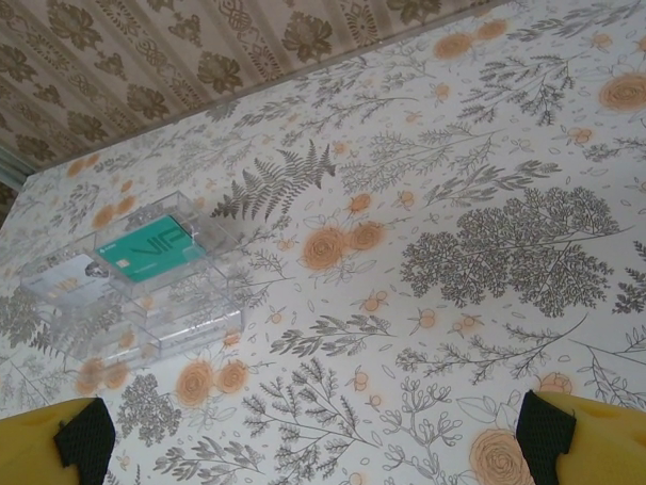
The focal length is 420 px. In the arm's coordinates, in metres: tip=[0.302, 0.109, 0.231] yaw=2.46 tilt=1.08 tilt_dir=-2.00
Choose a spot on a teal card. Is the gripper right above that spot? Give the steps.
Teal card: at (157, 247)
Going straight down, the gripper lands at: (466, 483)
Offset right in the picture ~ -0.218 m
Offset up in the picture ~ 0.195 m
Picture right, in the arm's axes = (cos(yaw), sin(yaw)) = (cos(2.46), sin(2.46)) = (-0.777, 0.630)
Picture up, in the arm's axes = (-sin(yaw), cos(yaw)) = (-0.630, -0.777)
Move = offset right * picture right + offset up * picture up = -0.218 * (-0.777, 0.630) + 0.195 * (-0.630, -0.777) = (0.047, -0.289) m
New position = tip + move = (0.302, 0.109) + (0.047, -0.289) = (0.349, -0.180) m
Distance to move = sqrt(0.047**2 + (-0.289)**2) = 0.293 m
Lined up (within 0.02 m)? 0.293 >= 0.02, so no
